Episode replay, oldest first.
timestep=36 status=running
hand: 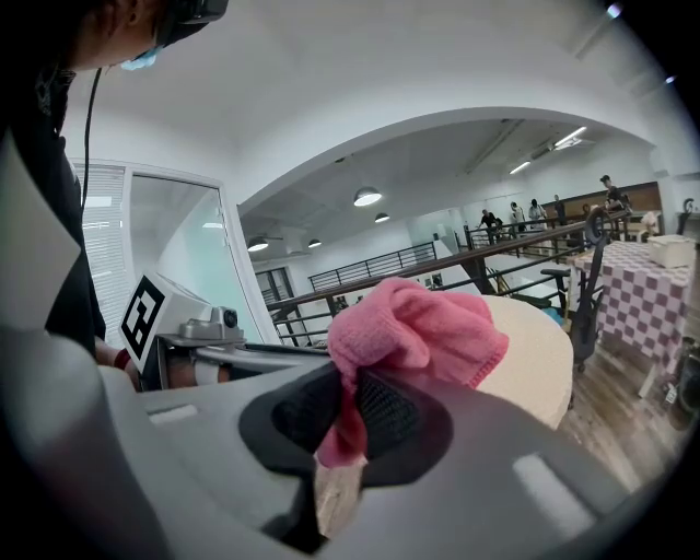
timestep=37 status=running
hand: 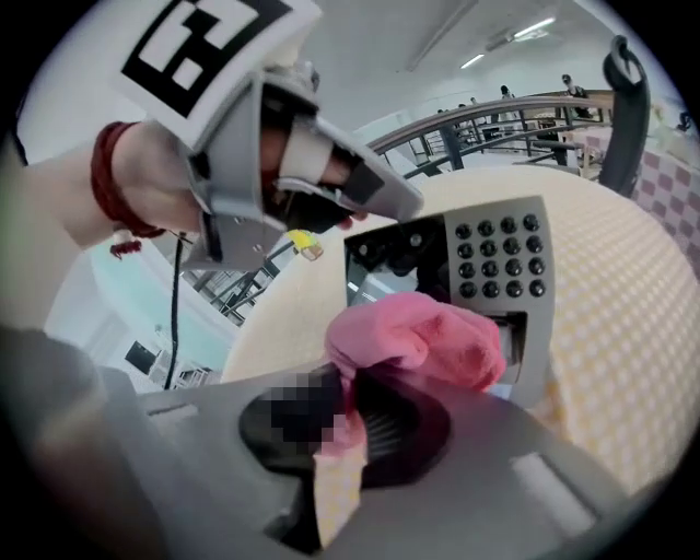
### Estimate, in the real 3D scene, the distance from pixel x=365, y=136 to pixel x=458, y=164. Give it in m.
Approx. 6.90 m.

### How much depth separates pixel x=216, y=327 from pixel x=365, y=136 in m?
Approx. 4.08 m.

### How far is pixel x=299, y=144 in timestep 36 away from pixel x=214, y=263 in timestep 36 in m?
Approx. 1.68 m.

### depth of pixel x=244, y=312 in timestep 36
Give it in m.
Approx. 1.71 m.

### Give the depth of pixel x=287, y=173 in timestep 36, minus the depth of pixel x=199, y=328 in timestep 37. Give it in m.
0.28 m.

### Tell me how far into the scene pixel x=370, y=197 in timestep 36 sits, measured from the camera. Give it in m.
Approx. 3.13 m.

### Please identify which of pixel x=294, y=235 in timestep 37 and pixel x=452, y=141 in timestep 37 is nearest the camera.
Pixel x=294, y=235 in timestep 37.

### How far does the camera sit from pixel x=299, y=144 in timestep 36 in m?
Approx. 1.45 m.

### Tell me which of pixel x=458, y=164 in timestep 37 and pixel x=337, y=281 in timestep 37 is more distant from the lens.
Pixel x=458, y=164 in timestep 37.

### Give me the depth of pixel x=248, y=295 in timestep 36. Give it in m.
Approx. 1.69 m.

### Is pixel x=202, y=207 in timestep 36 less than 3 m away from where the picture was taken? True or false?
True.

